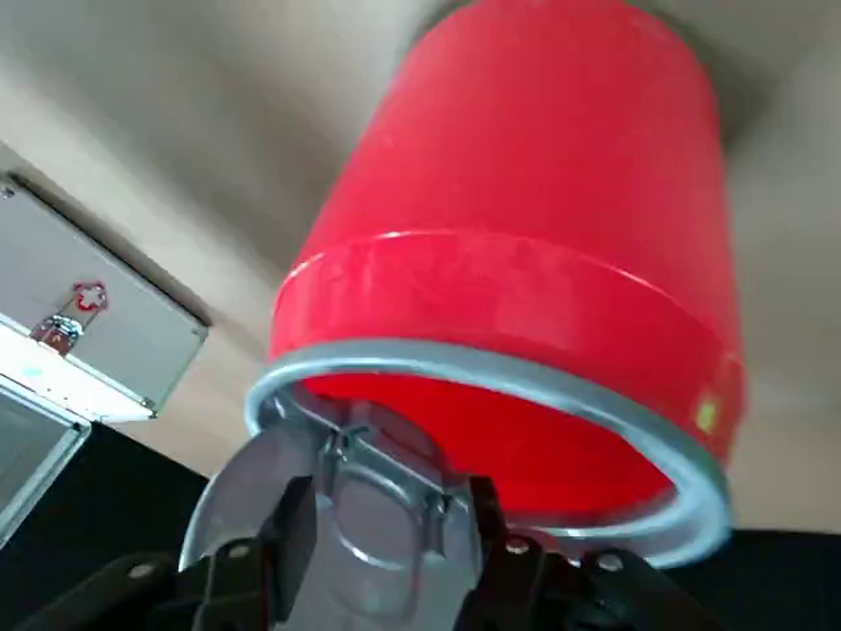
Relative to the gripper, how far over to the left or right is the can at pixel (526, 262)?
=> Right by 3 centimeters
